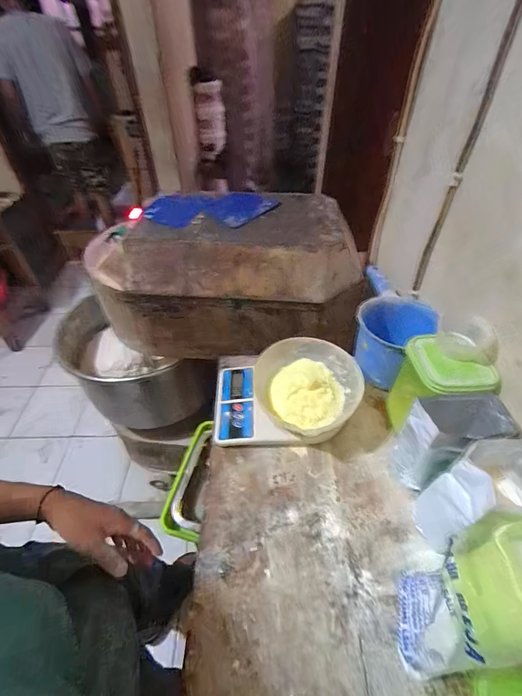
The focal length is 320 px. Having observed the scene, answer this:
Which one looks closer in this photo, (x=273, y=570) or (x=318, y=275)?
(x=273, y=570)

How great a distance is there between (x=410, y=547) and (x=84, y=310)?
48.27 inches

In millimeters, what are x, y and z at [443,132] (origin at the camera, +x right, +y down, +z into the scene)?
(316, -371, 561)

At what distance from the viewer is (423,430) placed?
40.3 cm

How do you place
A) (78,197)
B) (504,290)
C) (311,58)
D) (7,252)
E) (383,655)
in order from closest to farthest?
(383,655) < (504,290) < (311,58) < (7,252) < (78,197)

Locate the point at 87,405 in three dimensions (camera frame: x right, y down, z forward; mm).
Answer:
(-814, 271, 1522)

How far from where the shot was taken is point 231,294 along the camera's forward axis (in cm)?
69.0

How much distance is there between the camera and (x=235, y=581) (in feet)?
1.309

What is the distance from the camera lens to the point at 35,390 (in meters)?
1.601

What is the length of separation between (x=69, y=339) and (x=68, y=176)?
1.678 meters

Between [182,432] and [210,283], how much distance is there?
2.076ft

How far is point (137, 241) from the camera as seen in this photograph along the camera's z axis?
2.242ft

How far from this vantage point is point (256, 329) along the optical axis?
74.2 centimetres

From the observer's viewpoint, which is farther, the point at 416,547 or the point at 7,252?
the point at 7,252

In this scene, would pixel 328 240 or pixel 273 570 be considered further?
pixel 328 240

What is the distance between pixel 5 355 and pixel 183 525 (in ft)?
5.832

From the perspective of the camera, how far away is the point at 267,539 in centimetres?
43.0

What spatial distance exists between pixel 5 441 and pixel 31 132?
1.780m

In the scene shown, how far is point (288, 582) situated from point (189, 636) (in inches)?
4.88

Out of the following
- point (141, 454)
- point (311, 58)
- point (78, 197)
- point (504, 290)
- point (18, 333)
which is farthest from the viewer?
point (78, 197)

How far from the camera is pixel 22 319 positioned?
6.087ft

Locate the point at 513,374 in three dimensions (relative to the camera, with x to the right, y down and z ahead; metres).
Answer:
(0.312, 0.033, 0.402)

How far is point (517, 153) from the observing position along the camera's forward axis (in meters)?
0.391
